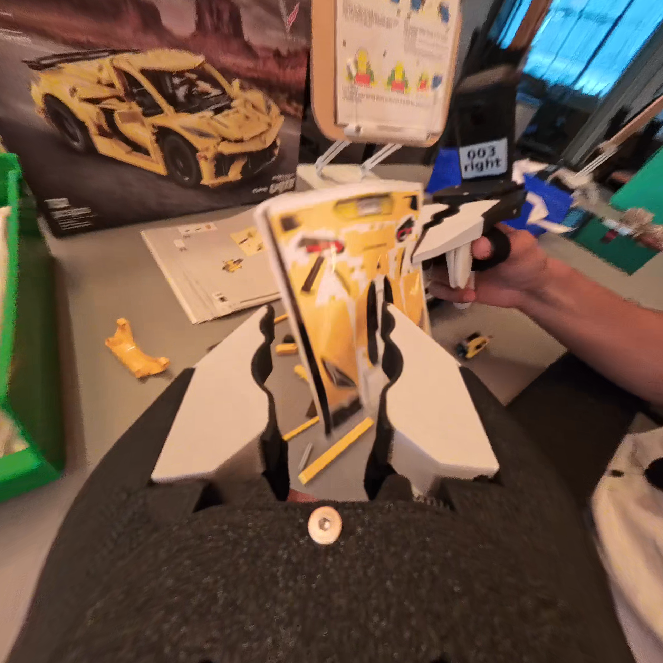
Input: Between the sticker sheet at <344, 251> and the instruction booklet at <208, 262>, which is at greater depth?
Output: The instruction booklet.
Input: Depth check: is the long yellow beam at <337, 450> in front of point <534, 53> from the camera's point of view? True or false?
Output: True.
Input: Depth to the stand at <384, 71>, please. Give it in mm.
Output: 488 mm.
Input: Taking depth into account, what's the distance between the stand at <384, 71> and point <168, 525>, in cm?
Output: 66.8 cm.
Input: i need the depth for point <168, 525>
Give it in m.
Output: 0.053 m.
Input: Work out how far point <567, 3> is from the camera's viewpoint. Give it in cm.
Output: 423.4 cm.
